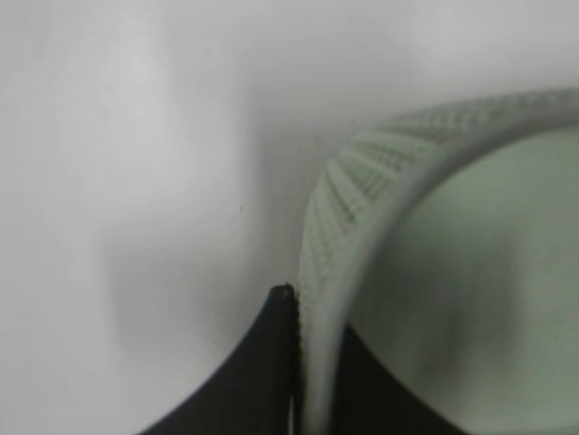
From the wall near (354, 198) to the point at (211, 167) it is 5 centimetres.
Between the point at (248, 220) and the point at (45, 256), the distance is 7 centimetres.
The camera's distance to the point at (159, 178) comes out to 16 centimetres.
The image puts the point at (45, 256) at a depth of 16 centimetres.
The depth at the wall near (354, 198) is 14 centimetres.
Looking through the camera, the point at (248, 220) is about 16 centimetres away.
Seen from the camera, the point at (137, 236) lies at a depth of 16 centimetres.
